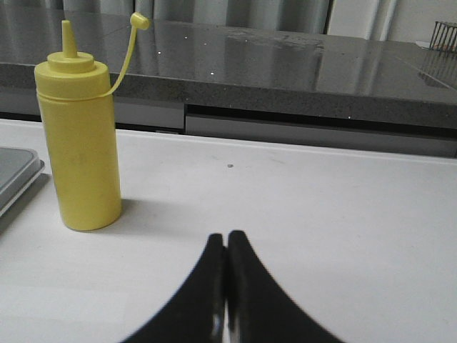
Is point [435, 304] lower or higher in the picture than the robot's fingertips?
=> lower
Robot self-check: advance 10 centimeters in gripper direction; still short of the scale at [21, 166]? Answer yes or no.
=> yes
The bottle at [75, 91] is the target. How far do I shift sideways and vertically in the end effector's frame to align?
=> 13.1 centimeters left, 2.3 centimeters up
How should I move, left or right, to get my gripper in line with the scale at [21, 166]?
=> left
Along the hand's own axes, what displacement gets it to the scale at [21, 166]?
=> 23.5 centimeters left, 7.2 centimeters down, 27.3 centimeters forward
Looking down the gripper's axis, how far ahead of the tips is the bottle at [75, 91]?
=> approx. 20.0 centimeters
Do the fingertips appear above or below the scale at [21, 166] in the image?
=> below
